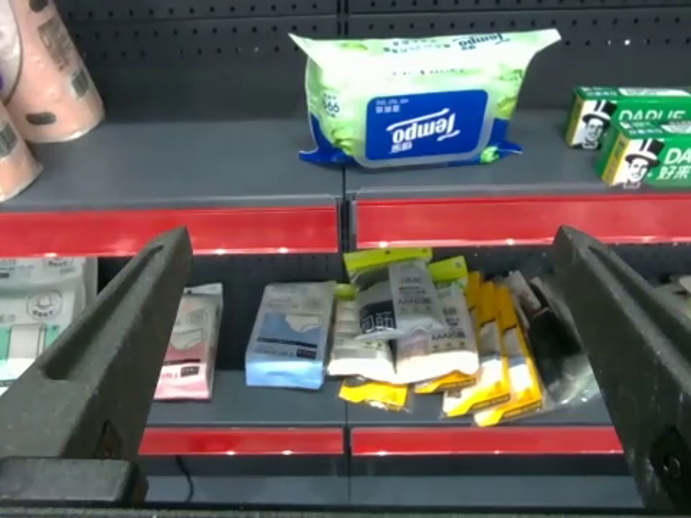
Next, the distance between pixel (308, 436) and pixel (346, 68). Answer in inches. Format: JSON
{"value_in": 21.0}
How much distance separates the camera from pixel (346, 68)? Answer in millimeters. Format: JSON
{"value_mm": 350}
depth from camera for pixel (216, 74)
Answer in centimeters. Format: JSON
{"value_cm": 58.2}
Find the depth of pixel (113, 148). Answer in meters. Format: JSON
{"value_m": 0.454}
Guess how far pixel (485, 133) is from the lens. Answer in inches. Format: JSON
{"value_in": 15.4}
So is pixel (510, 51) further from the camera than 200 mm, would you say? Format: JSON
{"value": true}
